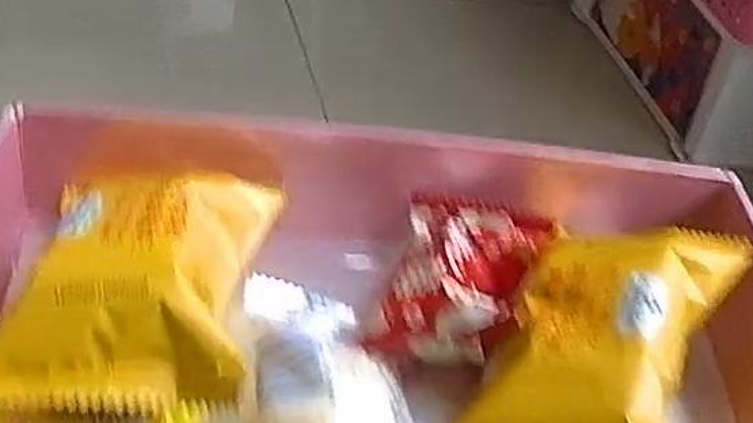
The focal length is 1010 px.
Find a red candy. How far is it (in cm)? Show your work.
Position in the image: (448, 296)
Edge pixels: (399, 262), (513, 302)
Size in the image = √((513 - 399)² + (302 - 262)²) = 121 px
Real size ≈ 3.5 cm
Depth = focal length · real size / size in the image = 1010 · 3.5 / 121 = 29.2 cm
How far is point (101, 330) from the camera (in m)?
0.236
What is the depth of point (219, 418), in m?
0.280
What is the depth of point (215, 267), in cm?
26.0
